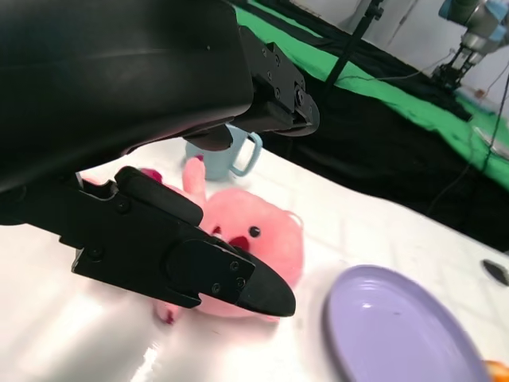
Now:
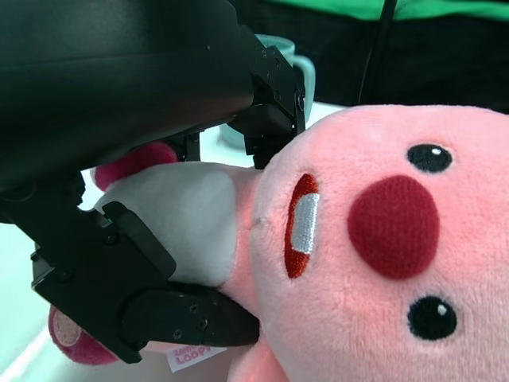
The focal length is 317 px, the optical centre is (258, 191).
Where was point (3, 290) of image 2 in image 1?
[33, 253]
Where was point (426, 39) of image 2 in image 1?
[351, 107]
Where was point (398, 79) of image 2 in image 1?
[325, 129]
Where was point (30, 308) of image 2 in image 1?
[54, 268]
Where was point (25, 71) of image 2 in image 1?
on the gripper
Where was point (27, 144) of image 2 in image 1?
on the gripper
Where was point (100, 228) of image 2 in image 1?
on the gripper
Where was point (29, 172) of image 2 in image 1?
on the gripper
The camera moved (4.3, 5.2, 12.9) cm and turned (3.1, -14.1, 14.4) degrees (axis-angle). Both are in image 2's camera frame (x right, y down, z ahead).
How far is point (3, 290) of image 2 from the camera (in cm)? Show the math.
Same point in image 1: (33, 253)
Lens distortion: small
With the camera's turn undone = (33, 253) rotated by (-3.1, 14.1, -14.4) degrees = (153, 302)
Shift in x = 153 - 3 = 150 px
Pixels from centre = 153 - 258 = -105 px
Depth = (focal length * move right - pixels from centre * move ahead) / shift = (317 * 4.3 - (-105) * 12.9) / 150 = (1363.1 - (-1354.5)) / 150 = 2717.6 / 150 = 18.1 cm
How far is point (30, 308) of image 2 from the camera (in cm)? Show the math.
Same point in image 1: (54, 268)
Lens distortion: small
With the camera's turn undone = (54, 268) rotated by (-3.1, 14.1, -14.4) degrees = (172, 312)
Shift in x = 172 - 30 = 142 px
Pixels from centre = 172 - 258 = -86 px
Depth = (focal length * move right - pixels from centre * move ahead) / shift = (317 * 4.3 - (-86) * 12.9) / 142 = (1363.1 - (-1109.4)) / 142 = 2472.5 / 142 = 17.4 cm
